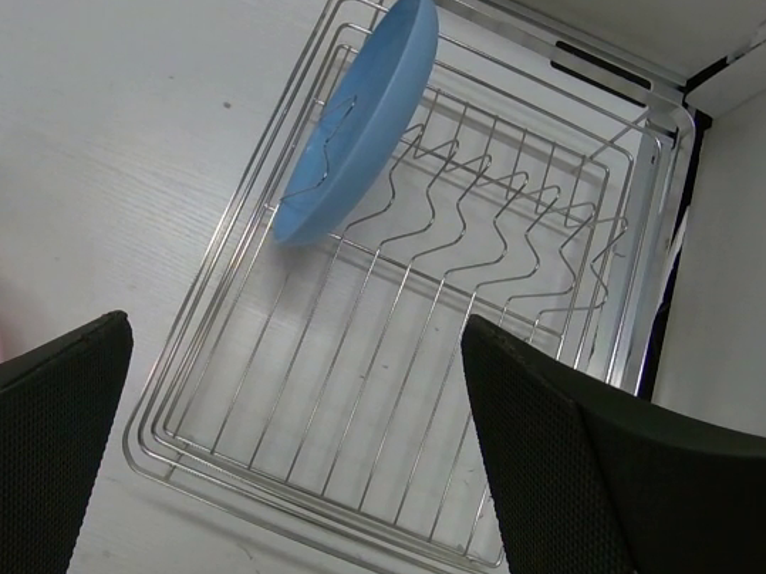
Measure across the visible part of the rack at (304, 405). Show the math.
Real size ≈ 50.2 cm
Edges: (302, 540), (537, 53)
Size in the image = √((537 - 302)² + (540 - 53)²) = 541 px
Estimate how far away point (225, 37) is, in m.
0.511
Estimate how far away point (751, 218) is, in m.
0.507
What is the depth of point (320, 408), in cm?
45.3
